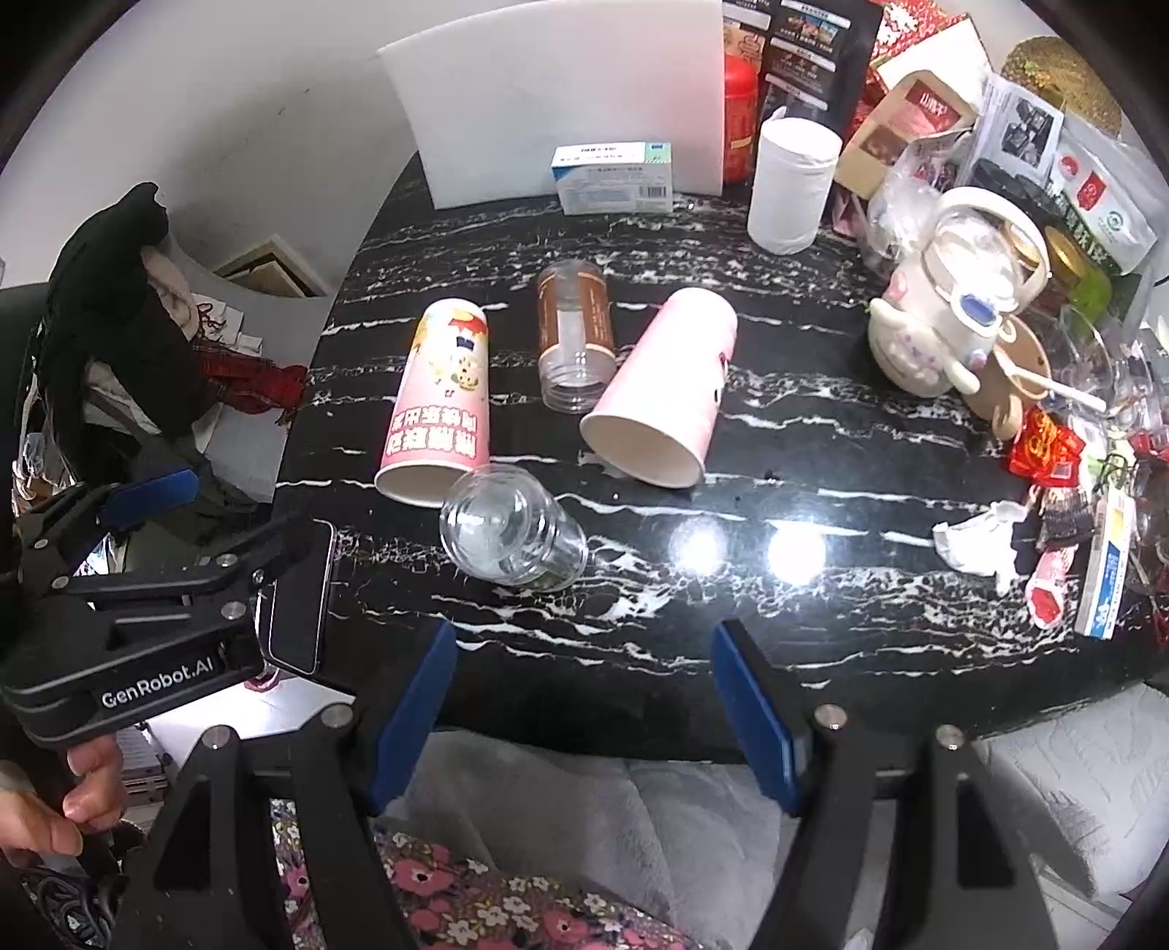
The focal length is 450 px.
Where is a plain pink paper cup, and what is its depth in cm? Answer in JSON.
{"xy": [662, 392], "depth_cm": 27.2}
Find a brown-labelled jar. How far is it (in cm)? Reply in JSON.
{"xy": [574, 333], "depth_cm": 31.8}
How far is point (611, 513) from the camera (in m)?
0.344
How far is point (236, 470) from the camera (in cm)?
75.3
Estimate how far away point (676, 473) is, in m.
0.312
